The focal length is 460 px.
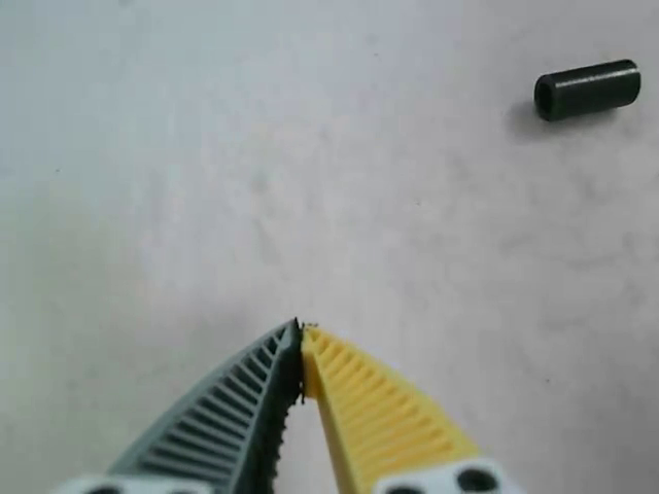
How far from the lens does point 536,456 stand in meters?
0.147

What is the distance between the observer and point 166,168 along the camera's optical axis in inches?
7.81

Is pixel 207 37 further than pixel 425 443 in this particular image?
Yes

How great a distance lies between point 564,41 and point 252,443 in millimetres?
211

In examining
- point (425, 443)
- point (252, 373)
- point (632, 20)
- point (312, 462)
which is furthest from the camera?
point (632, 20)

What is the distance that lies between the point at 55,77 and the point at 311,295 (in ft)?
0.551

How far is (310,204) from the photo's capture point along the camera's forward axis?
187 millimetres

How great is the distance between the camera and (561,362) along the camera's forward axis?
0.514ft

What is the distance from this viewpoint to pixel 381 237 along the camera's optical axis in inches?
7.04

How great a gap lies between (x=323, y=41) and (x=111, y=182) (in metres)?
0.115

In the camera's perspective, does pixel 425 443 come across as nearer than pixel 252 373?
Yes

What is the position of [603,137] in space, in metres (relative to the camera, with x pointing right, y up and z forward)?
(0.109, 0.045, 0.186)

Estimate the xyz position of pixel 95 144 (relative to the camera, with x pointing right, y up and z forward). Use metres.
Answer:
(-0.104, 0.046, 0.206)

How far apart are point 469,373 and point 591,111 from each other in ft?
0.376

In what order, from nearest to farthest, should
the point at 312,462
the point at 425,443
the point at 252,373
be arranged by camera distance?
the point at 425,443 < the point at 252,373 < the point at 312,462

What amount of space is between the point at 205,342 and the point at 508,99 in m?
0.157

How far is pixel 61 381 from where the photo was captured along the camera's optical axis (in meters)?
0.168

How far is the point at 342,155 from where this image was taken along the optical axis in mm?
194

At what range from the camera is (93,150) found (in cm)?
20.5

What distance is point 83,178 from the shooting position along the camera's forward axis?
0.200 m

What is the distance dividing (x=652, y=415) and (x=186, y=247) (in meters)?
0.172

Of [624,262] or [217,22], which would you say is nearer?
[624,262]

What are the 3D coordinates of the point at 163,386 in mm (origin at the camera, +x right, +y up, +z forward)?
(-59, -48, 164)
